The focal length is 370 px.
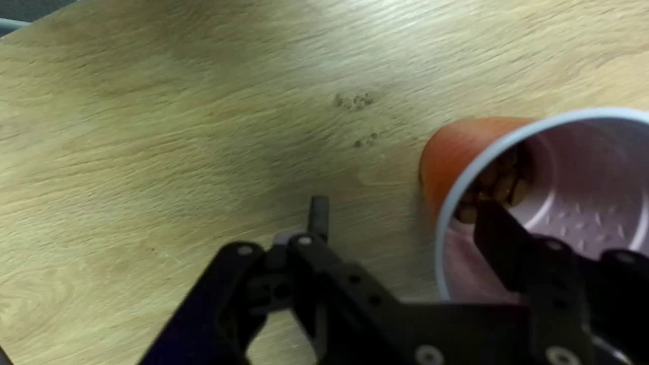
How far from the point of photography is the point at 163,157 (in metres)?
0.262

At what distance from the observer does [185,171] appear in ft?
0.869

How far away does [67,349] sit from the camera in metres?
0.313

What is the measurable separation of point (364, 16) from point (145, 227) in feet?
0.706

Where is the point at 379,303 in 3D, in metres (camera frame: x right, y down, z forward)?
(0.012, 0.028, 0.087)

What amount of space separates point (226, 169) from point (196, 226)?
5.2 centimetres

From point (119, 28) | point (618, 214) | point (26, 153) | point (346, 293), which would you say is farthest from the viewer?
point (26, 153)

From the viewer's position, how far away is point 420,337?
74 mm

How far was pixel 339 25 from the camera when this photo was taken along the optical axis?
0.232 meters

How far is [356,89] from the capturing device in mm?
244

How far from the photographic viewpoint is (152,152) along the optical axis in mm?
262

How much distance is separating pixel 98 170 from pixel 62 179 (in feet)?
0.093

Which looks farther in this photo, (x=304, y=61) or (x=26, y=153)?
(x=26, y=153)

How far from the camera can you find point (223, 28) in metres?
0.235

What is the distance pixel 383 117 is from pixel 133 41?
0.556 ft

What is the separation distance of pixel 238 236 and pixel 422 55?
0.181m

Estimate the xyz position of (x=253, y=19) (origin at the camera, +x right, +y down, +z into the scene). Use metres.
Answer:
(-0.046, -0.102, 0.233)

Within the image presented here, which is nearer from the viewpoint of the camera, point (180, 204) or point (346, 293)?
point (346, 293)

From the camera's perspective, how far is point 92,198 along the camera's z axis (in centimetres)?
27.3

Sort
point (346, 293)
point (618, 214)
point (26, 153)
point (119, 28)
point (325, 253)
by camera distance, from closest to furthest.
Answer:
point (346, 293) < point (325, 253) < point (618, 214) < point (119, 28) < point (26, 153)

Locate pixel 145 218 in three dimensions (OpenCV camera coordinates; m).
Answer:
(-0.135, 0.027, 0.276)

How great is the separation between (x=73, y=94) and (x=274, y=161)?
14.2 cm

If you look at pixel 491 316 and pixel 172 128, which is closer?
pixel 491 316
